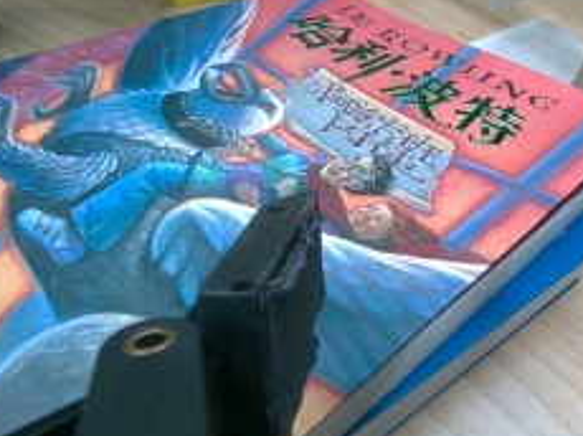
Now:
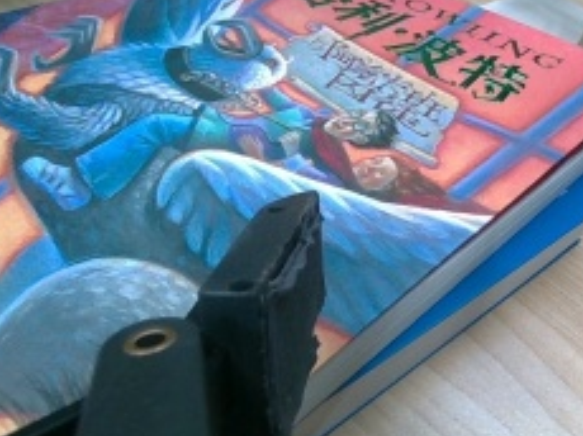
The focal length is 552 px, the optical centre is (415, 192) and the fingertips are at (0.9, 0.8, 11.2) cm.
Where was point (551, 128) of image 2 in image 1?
[547, 172]
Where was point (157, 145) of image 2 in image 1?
[152, 194]
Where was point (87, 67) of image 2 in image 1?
[85, 115]
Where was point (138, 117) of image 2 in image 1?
[134, 166]
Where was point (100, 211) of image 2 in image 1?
[94, 264]
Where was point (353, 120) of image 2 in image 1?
[349, 165]
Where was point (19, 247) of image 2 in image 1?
[11, 303]
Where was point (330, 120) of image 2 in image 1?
[326, 166]
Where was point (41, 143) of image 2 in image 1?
[37, 194]
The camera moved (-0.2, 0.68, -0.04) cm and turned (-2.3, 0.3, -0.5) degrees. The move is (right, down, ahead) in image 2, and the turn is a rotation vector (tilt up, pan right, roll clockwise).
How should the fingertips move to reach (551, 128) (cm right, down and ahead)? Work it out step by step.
Match in image 1: (547, 172)
Lens distortion: small
With the camera's turn undone = (547, 172) rotated by (2.3, -0.3, 0.5) degrees = (545, 151)
Parallax in y = 151 - 128 = 23 px
Pixels from centre = 151 - 192 = -41 px
Depth = (focal length * move down - pixels from centre * move ahead) / parallax = (552 * 0.68 - (-41) * (-0.04)) / 23 = (375.36 - 1.64) / 23 = 373.72 / 23 = 16.2 cm
Right of the camera = (x - centre x) * depth / focal length = (551 - 415) * 16.2 / 552 = 4.0 cm
Down from the camera = (y - centre y) * depth / focal length = (128 - 192) * 16.2 / 552 = -1.9 cm
From the fingertips = (right, down, depth) - fingertips = (4.0, -1.9, 16.2) - (0.9, 0.8, 11.2) = (3.1, -2.7, 5.0) cm
Between the fingers? no
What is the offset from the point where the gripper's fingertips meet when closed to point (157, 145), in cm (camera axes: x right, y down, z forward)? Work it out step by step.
Match in image 1: (152, 194)
Lens distortion: small
With the camera's turn undone = (152, 194) rotated by (2.3, -0.3, 0.5) degrees = (148, 169)
Parallax in y = 169 - 145 = 24 px
Pixels from centre = 169 - 192 = -23 px
Depth = (focal length * move down - pixels from centre * move ahead) / parallax = (552 * 0.68 - (-23) * (-0.04)) / 24 = (375.36 - 0.92) / 24 = 374.44 / 24 = 15.6 cm
Right of the camera = (x - centre x) * depth / focal length = (157 - 415) * 15.6 / 552 = -7.3 cm
Down from the camera = (y - centre y) * depth / focal length = (145 - 192) * 15.6 / 552 = -1.3 cm
From the fingertips = (right, down, depth) - fingertips = (-7.3, -1.3, 15.6) - (0.9, 0.8, 11.2) = (-8.2, -2.1, 4.4) cm
Between the fingers? no
